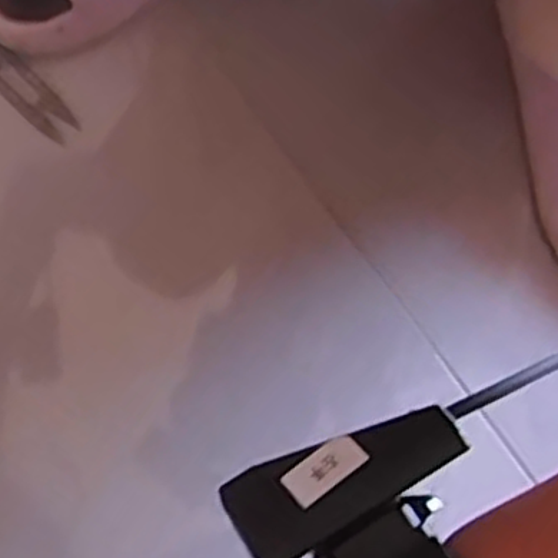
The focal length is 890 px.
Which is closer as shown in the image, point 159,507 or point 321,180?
point 321,180

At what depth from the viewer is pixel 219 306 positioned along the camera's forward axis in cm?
82.9

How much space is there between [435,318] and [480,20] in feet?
0.622

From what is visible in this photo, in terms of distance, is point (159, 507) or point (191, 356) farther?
point (191, 356)

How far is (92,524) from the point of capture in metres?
0.725

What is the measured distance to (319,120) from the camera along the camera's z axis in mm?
569

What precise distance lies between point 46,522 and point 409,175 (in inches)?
16.44

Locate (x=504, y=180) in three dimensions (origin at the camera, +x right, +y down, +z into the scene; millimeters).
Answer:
(137, -60, 553)

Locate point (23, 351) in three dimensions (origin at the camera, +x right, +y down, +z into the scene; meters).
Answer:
(-0.218, 0.062, 0.746)

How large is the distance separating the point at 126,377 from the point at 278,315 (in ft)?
0.492

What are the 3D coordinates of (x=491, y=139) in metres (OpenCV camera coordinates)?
(0.130, -0.086, 0.558)

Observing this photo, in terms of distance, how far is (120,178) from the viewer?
0.825 meters

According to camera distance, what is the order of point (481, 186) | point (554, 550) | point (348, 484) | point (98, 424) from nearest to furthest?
point (554, 550) < point (348, 484) < point (481, 186) < point (98, 424)

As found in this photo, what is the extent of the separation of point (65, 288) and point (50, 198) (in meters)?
0.086

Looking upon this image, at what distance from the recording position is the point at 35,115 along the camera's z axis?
0.523m

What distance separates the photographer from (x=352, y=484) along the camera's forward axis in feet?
0.827

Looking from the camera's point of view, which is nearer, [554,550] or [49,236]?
[554,550]

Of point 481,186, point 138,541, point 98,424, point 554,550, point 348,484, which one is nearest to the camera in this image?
point 554,550

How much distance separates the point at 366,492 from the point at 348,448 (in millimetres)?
14

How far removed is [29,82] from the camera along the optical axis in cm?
52.7

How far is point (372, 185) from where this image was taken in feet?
1.862

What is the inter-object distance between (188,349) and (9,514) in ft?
0.688

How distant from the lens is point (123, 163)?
0.828 metres
